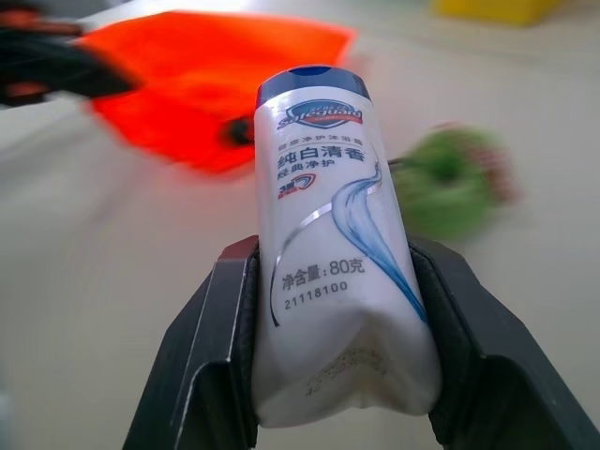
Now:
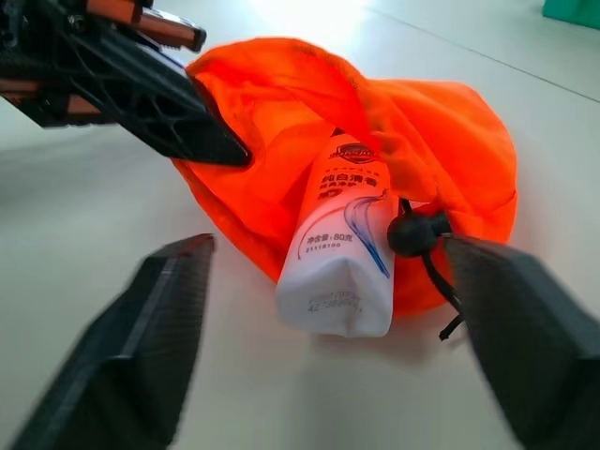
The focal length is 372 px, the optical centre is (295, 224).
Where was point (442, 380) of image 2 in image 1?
[240, 195]
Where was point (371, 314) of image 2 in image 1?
moved
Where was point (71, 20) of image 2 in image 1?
out of view
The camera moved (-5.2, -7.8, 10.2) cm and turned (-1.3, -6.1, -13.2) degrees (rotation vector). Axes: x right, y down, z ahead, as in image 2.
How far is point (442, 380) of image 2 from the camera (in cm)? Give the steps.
In image 1: (240, 195)
Lens distortion: small
Corrected for the turn = (240, 195) rotated by (1.3, 6.1, 13.2) degrees = (289, 180)
Disparity in y = 180 - 380 = -200 px
Pixels from centre = 180 - 224 = -44 px
Depth = (focal length × move down - pixels from centre × move ahead) / disparity = (372 × (-7.8) - (-44) × 10.2) / (-200) = (-2901.6 - (-448.8)) / (-200) = -2452.8 / (-200) = 12.3 cm
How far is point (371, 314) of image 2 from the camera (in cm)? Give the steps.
In image 1: it moved, so can't triangulate
Estimated depth ≈ 11.3 cm
